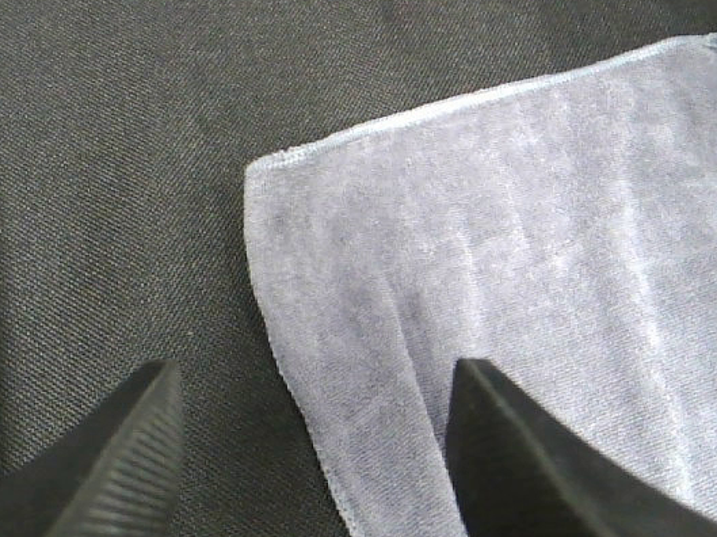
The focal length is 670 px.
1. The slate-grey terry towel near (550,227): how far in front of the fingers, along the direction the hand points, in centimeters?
16.5 centimeters
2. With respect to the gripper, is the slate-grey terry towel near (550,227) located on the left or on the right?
right
